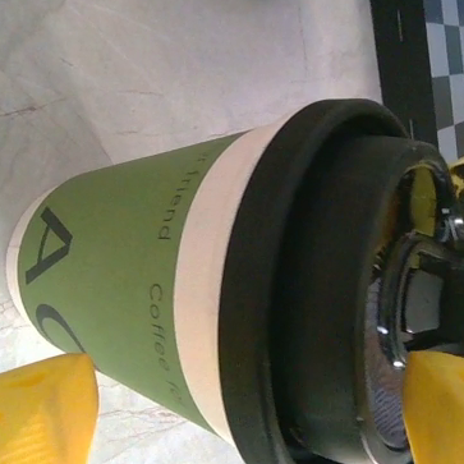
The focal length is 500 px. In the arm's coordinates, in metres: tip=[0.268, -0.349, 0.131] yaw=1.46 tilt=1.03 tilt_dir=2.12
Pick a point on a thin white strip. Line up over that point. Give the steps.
Thin white strip: at (210, 219)
Going straight down, the gripper lands at: (248, 379)
Error right in the picture: about -0.002 m
Error up in the picture: about 0.030 m
Picture right, in the arm's axes = (cos(yaw), sin(yaw)) = (cos(1.46), sin(1.46)) = (0.111, 0.994)
Picture up, in the arm's axes = (-sin(yaw), cos(yaw)) = (-0.994, 0.111)
Move = error right * picture right + error up * picture up = -0.002 * (0.111, 0.994) + 0.030 * (-0.994, 0.111) = (-0.030, 0.001) m
Goal = tip + move = (0.268, -0.349) + (-0.030, 0.001) = (0.238, -0.348) m
Distance to move = sqrt((-0.030)^2 + 0.001^2) = 0.030 m
Lined up already (within 0.02 m)? 0.030 >= 0.02, so no
